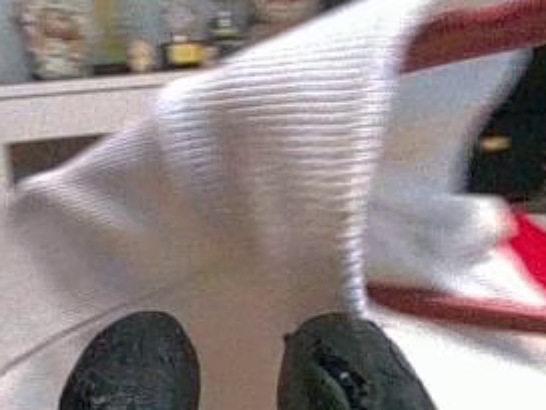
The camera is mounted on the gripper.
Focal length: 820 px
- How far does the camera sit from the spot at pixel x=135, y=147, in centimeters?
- 12.9 cm.
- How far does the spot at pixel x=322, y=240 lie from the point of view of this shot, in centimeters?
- 10.0 cm.
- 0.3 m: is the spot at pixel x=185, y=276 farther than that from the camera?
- No.
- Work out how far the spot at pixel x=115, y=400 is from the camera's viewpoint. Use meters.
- 0.070 m.
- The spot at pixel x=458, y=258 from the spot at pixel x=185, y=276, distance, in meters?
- 0.055 m.
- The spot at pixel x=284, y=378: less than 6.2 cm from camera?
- No.
